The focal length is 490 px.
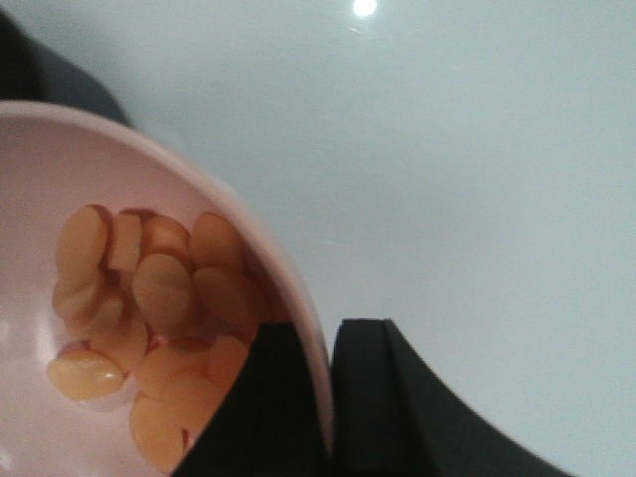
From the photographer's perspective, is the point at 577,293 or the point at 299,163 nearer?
the point at 577,293

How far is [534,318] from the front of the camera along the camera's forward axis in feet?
0.84

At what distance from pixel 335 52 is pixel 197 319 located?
0.666 feet

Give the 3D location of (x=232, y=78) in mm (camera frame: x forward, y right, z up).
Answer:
(303, -51, 92)

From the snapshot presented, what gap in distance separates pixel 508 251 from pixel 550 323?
42 millimetres

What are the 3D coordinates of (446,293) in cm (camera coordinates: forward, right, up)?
(26.2, 7.0, -3.6)

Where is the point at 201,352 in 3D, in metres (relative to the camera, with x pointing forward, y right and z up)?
(0.150, -0.035, -0.038)

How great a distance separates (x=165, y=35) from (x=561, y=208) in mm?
257

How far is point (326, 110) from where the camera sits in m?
0.29

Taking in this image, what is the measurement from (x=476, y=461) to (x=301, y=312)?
56mm

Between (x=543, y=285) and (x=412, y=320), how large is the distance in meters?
0.07

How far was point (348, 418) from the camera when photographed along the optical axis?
0.275ft

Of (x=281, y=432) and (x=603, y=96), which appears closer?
(x=281, y=432)

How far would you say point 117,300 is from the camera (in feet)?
0.49

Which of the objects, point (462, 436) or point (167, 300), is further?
point (167, 300)

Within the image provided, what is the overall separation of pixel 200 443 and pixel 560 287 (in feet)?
0.77

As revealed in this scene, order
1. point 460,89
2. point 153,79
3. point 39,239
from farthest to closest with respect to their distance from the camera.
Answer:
point 153,79 > point 460,89 > point 39,239

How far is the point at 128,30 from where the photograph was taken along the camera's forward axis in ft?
1.04

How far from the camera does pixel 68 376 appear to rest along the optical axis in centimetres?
15.0

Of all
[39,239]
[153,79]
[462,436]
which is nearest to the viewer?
[462,436]

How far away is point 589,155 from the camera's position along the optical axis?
264mm

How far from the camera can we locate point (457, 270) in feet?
0.86

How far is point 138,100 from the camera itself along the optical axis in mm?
311
